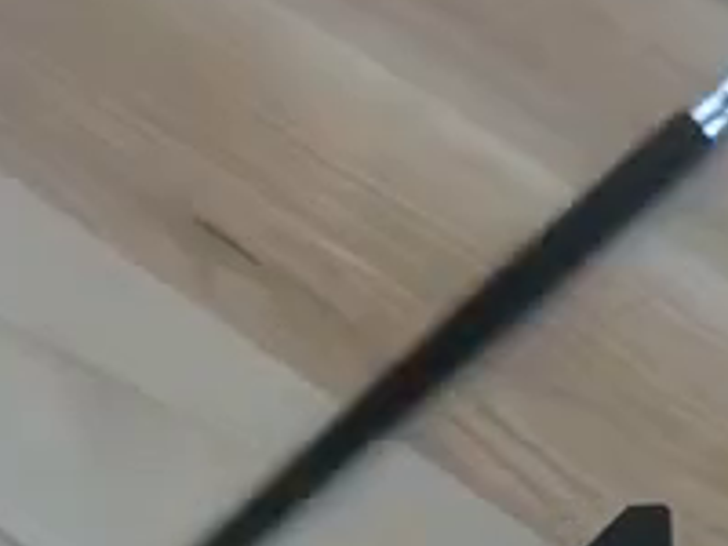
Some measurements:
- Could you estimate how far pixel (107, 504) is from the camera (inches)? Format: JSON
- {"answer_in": 7.3}
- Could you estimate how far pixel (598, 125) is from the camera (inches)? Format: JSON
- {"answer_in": 6.5}
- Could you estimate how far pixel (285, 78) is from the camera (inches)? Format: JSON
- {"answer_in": 7.2}
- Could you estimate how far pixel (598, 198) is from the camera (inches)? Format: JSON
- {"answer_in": 6.4}
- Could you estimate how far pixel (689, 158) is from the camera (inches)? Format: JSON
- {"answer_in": 6.2}
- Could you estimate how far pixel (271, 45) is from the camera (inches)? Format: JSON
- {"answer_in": 7.3}
